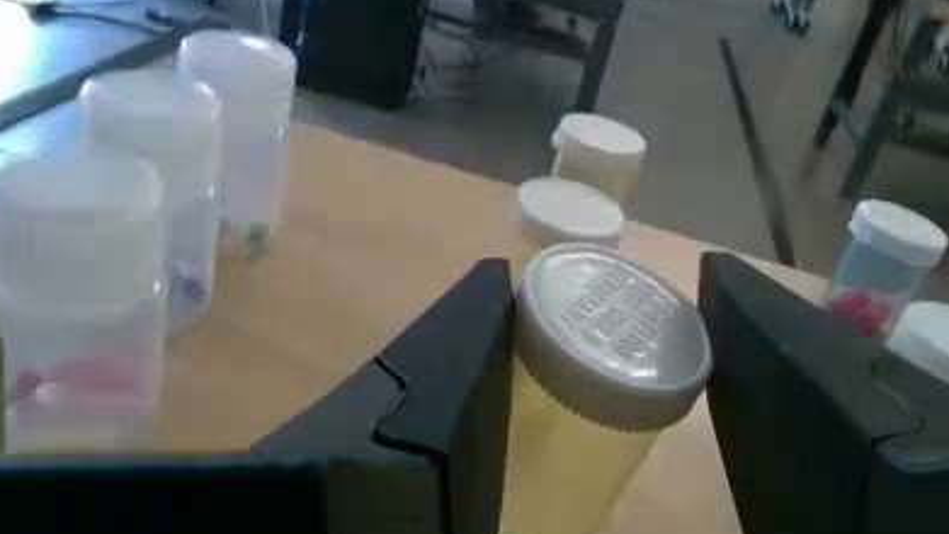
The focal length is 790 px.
How far does the white cap at (610, 333) lie from the point of view of this shot (centimetres)? Digits only.
9.6
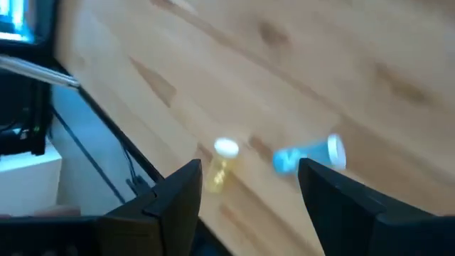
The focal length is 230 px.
How far does the white cap at (226, 146) lie from the point of view of this shot (centimetres)? Digits only.
26.5
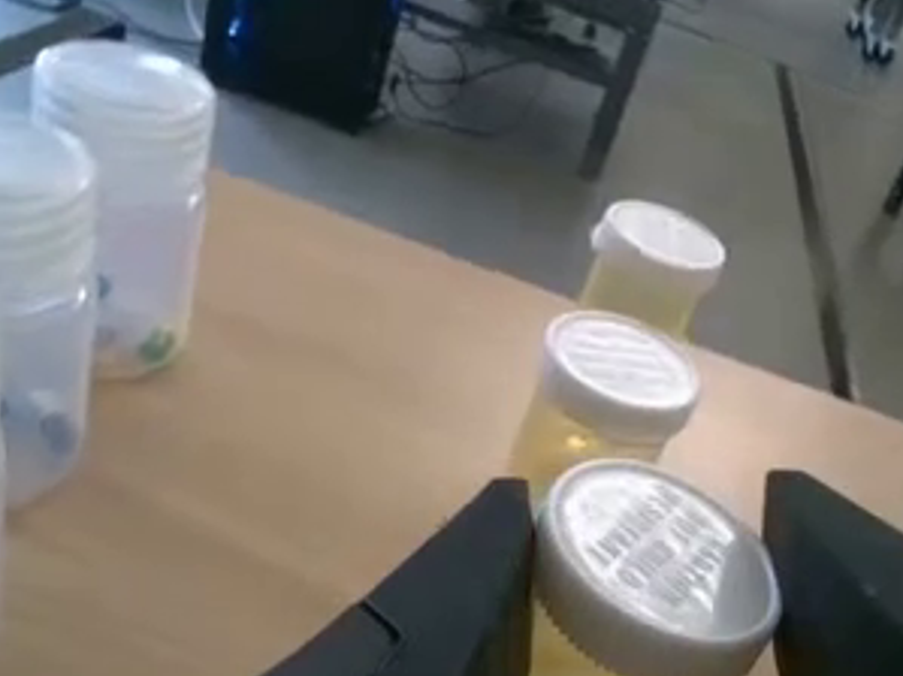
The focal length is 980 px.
How far does the pale yellow bottle at (653, 245) lie from the point of view of this shot (centimetres)? Digits only.
19.6
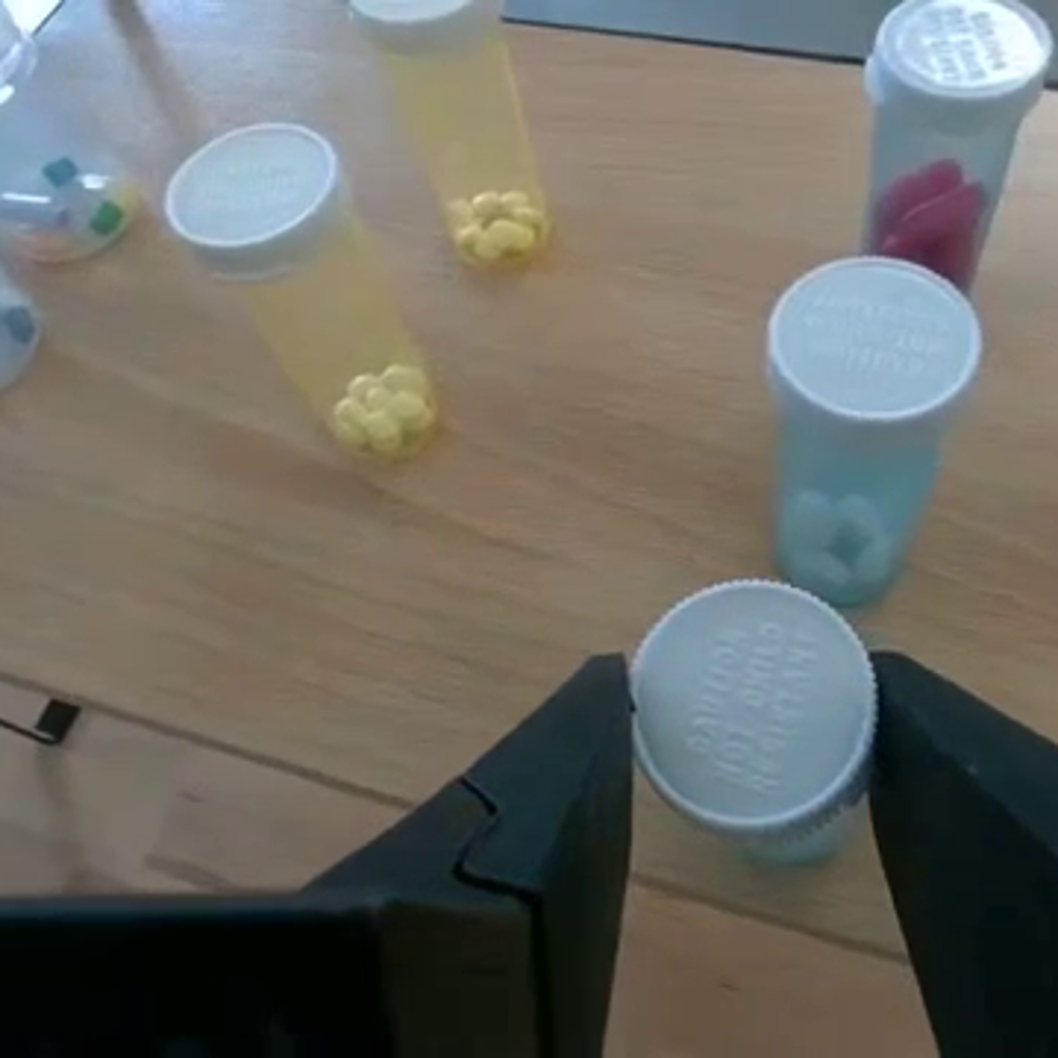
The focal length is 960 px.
How far does the yellow pill bottle at (260, 210) lie from the point of view of this shot (centimetres)? Digits only.
13.9
